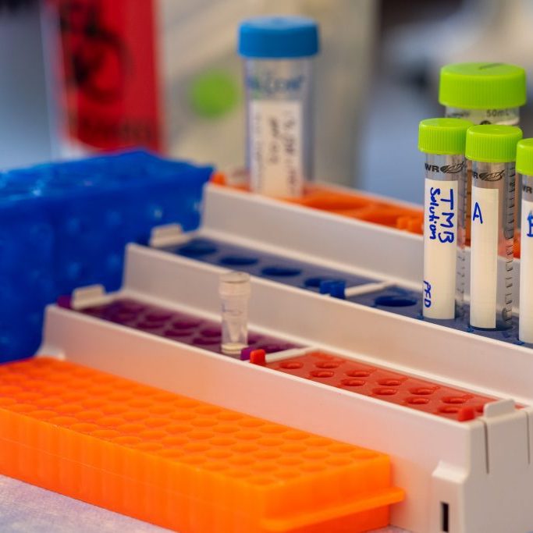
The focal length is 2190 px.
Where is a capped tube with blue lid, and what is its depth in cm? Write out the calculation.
Pixel: (279, 102)
Edges: (278, 16), (279, 196)
Size in pixels = sqrt((279 - 278)**2 + (196 - 16)**2) = 180 px
Actual size ~ 8.2 cm
Distance = focal length * actual size / size in pixels = 2190 * 8.2 / 180 = 99.8 cm
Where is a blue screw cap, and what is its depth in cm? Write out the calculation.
Pixel: (278, 37)
Edges: (239, 38), (318, 37)
Size in pixels = sqrt((318 - 239)**2 + (38 - 37)**2) = 79 px
Actual size ~ 3.6 cm
Distance = focal length * actual size / size in pixels = 2190 * 3.6 / 79 = 99.8 cm
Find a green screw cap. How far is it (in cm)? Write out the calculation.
Pixel: (482, 86)
Edges: (439, 86), (525, 86)
Size in pixels = 525 - 439 = 86 px
Actual size ~ 3.5 cm
Distance = focal length * actual size / size in pixels = 2190 * 3.5 / 86 = 89.1 cm
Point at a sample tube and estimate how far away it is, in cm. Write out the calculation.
Pixel: (492, 224)
Edges: (491, 328), (492, 124)
Size in pixels = sqrt((492 - 491)**2 + (328 - 124)**2) = 204 px
Actual size ~ 7.8 cm
Distance = focal length * actual size / size in pixels = 2190 * 7.8 / 204 = 83.7 cm
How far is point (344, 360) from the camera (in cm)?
86.9
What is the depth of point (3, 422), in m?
0.861
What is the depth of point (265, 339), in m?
0.897
